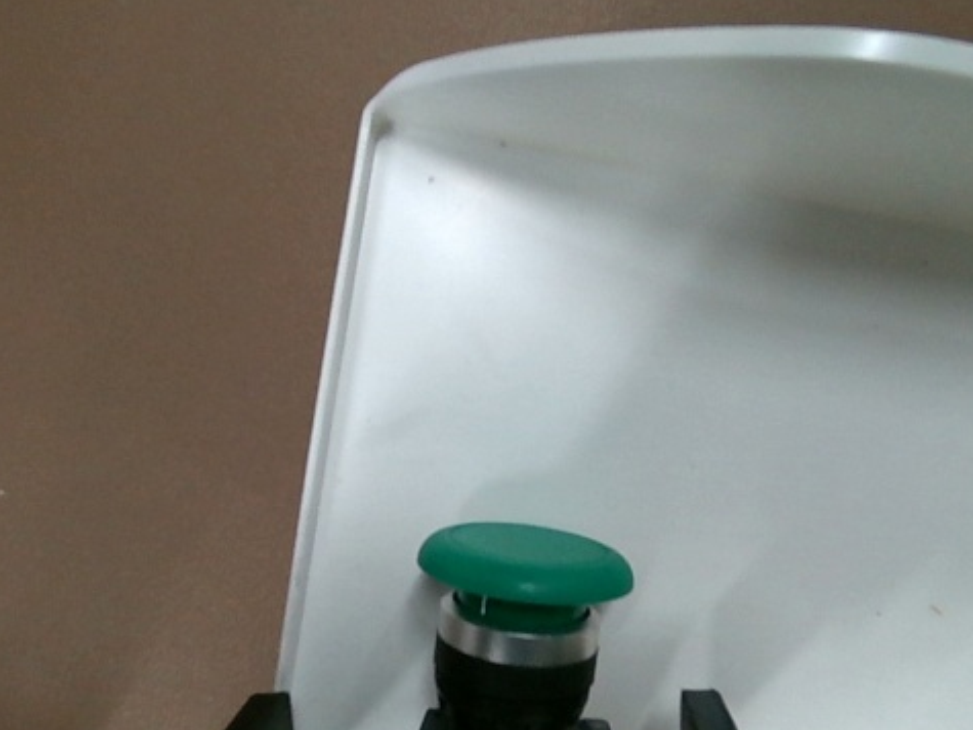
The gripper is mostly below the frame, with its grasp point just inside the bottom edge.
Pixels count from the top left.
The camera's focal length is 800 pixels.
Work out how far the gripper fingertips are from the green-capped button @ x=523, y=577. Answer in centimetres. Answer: 5.1 centimetres away.
